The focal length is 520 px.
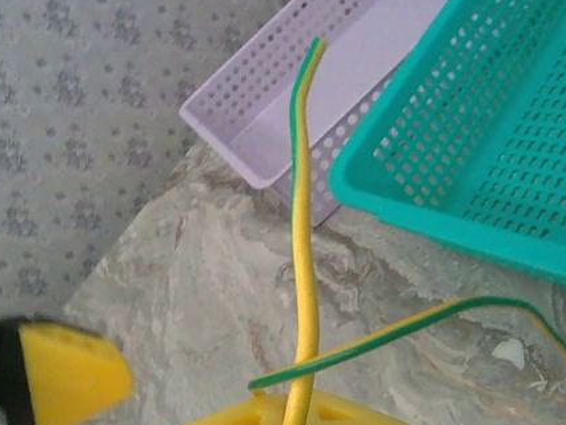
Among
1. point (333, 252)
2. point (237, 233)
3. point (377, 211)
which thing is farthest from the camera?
point (237, 233)

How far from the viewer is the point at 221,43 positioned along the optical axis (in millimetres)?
806

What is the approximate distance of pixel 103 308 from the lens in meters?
0.62

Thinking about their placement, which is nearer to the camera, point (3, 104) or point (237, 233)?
point (237, 233)

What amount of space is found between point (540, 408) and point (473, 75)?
0.26 m

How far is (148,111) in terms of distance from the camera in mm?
755

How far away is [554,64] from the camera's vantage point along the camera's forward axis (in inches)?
17.80

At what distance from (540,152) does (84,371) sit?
0.36 metres

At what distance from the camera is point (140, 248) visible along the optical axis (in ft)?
2.16

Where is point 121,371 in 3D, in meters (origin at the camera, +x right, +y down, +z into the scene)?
(-0.076, 0.074, 0.242)

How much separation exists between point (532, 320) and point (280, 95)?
1.451 feet

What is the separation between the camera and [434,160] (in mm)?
411

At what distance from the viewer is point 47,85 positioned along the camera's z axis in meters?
0.66

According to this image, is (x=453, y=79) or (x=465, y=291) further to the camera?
(x=453, y=79)

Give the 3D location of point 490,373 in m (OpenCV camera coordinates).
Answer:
(0.134, 0.104, 0.332)

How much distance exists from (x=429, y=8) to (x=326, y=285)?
0.37 m

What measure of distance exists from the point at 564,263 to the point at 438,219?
2.83 inches

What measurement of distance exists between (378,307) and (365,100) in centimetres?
17.4

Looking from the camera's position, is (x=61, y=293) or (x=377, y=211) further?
(x=61, y=293)

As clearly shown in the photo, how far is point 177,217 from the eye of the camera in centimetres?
65.0

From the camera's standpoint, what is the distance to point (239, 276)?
1.713ft

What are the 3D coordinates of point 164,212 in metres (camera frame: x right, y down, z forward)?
(-0.154, 0.000, 0.678)

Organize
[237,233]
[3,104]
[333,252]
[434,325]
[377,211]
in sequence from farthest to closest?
[3,104], [237,233], [333,252], [434,325], [377,211]
